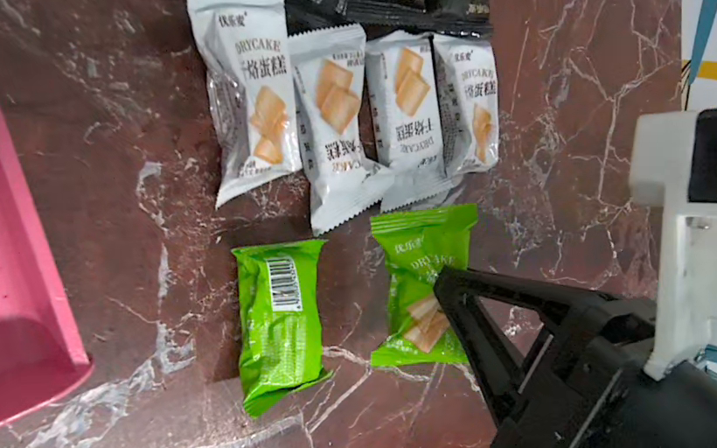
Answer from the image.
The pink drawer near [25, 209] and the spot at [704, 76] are 66.6 cm apart.
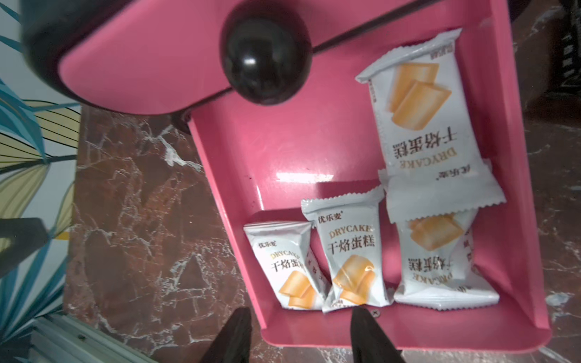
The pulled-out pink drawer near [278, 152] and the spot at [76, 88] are 11.1 cm apart.
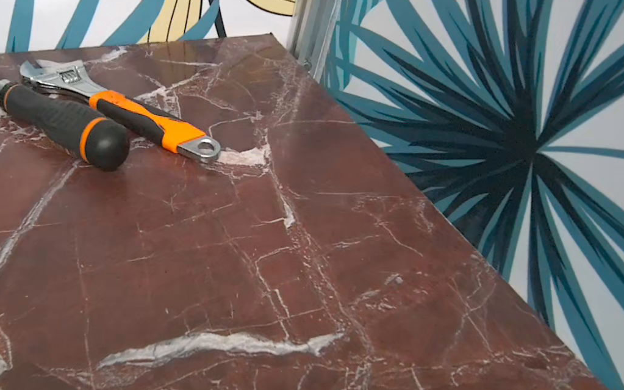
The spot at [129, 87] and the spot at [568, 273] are 36.2 cm apart.
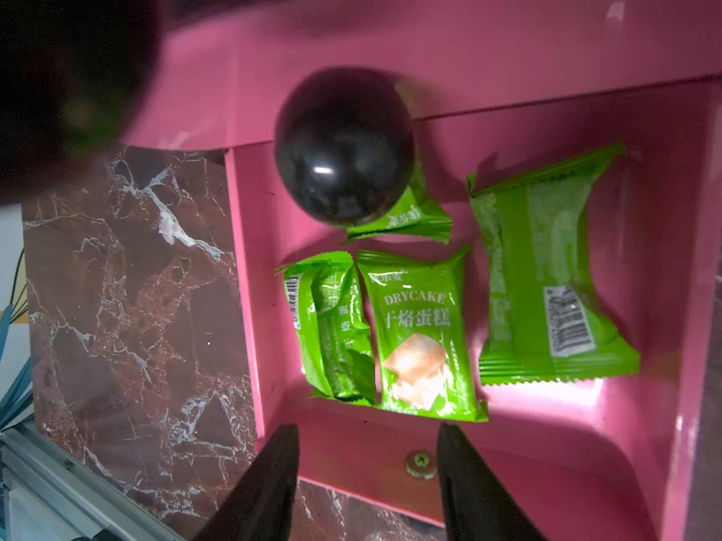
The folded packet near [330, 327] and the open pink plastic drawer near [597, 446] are 12.7 cm apart.
